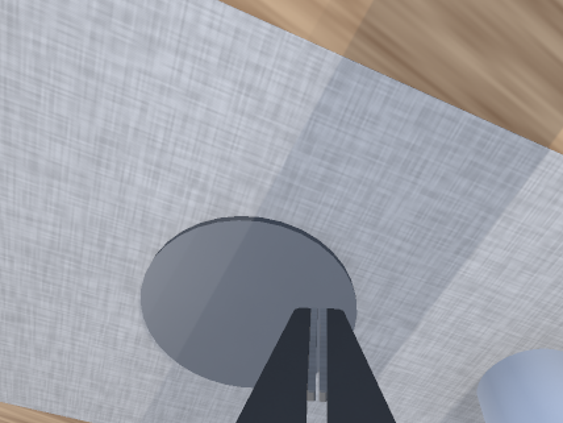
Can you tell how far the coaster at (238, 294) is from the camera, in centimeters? approx. 18.1cm
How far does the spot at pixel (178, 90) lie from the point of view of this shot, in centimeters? approx. 14.8cm
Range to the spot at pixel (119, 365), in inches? approx. 8.3in
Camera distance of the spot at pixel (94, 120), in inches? approx. 6.1in
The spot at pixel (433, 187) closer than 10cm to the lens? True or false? false
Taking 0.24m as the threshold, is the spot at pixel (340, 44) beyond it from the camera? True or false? false
